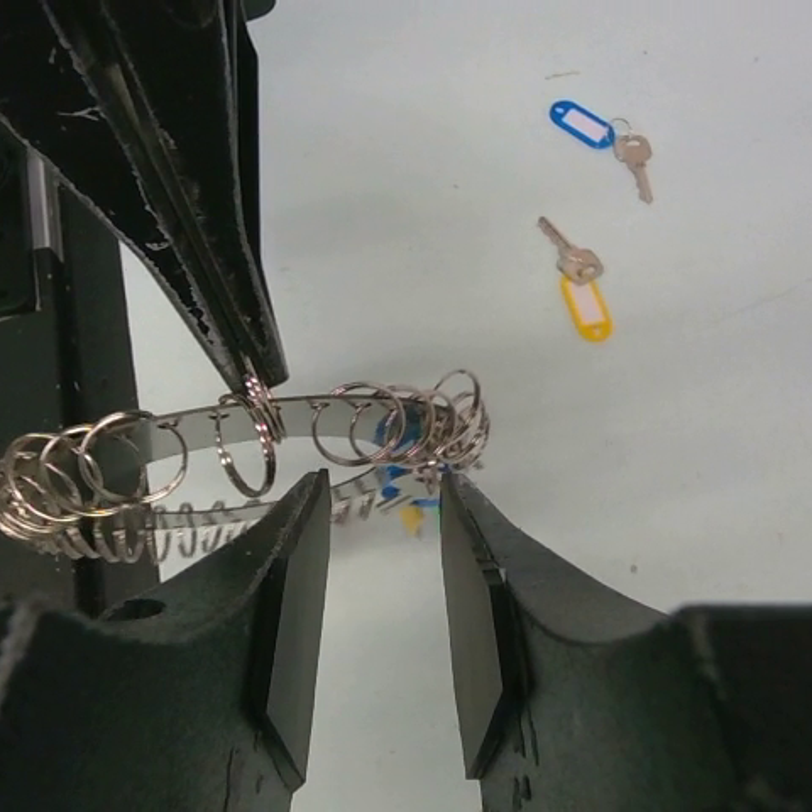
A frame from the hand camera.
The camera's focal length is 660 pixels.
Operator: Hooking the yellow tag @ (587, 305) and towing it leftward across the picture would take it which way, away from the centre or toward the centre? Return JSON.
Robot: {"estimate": "toward the centre"}
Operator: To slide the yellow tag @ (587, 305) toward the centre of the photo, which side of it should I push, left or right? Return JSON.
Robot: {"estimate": "right"}
